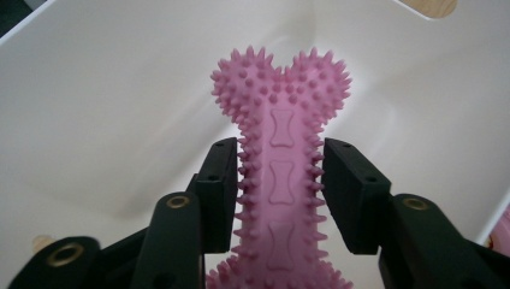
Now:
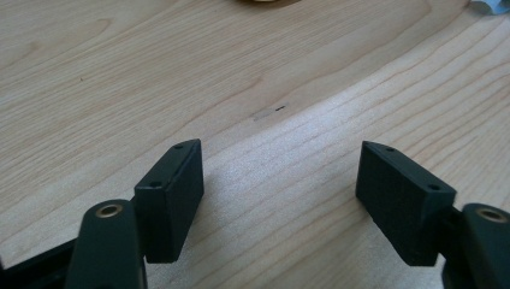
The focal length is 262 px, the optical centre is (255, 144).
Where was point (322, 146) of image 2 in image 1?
out of view
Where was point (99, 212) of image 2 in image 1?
on the gripper
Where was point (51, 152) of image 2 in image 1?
out of view
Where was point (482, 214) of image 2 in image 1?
on the gripper
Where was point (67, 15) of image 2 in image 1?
out of view
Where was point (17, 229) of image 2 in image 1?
out of view
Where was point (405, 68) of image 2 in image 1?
out of view
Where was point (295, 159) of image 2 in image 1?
out of view
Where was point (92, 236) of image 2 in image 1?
on the gripper
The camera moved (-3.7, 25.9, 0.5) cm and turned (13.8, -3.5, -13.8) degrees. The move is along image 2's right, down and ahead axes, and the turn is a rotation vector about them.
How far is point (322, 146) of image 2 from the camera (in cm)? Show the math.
Match in image 1: out of view, so can't triangulate
Estimated depth ≈ 11.7 cm
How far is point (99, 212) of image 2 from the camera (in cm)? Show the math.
Match in image 1: it moves with the camera, so can't triangulate
Estimated depth ≈ 6.2 cm
